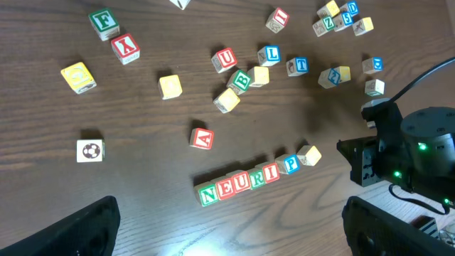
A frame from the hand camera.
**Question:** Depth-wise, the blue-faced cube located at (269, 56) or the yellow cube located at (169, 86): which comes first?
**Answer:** The closer one is the yellow cube.

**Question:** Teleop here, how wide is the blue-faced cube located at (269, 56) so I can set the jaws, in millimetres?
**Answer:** roughly 42 millimetres

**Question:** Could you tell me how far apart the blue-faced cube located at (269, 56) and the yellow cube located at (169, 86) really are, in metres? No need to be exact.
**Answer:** roughly 0.20 metres

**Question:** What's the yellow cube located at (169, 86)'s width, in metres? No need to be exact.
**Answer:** Just about 0.03 metres.

